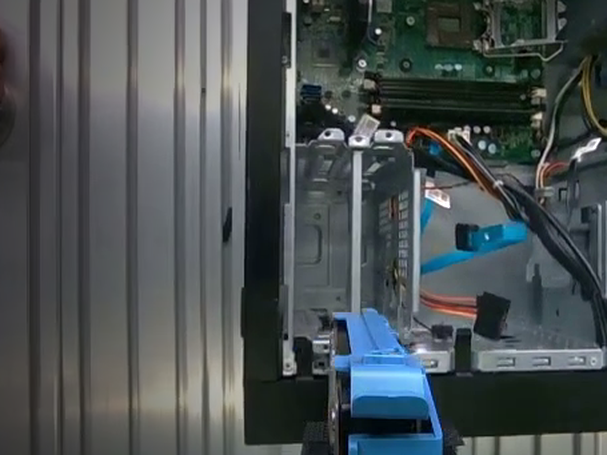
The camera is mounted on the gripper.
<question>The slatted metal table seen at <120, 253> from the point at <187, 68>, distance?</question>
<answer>~16.9 centimetres</answer>
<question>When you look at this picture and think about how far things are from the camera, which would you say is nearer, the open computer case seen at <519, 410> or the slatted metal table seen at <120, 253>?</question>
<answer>the open computer case</answer>
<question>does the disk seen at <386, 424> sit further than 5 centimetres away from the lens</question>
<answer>yes</answer>
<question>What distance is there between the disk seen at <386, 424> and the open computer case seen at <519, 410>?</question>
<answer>~21.6 centimetres</answer>
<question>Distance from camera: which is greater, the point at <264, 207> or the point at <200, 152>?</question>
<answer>the point at <200, 152></answer>
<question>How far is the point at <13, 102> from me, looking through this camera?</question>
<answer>~46.3 centimetres</answer>
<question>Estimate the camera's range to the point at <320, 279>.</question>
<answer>~46.0 centimetres</answer>
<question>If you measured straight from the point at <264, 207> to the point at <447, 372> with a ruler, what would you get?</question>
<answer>~14.0 centimetres</answer>
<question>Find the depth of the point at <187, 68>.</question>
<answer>~47.0 centimetres</answer>
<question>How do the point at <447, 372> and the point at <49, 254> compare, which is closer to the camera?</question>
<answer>the point at <447, 372></answer>
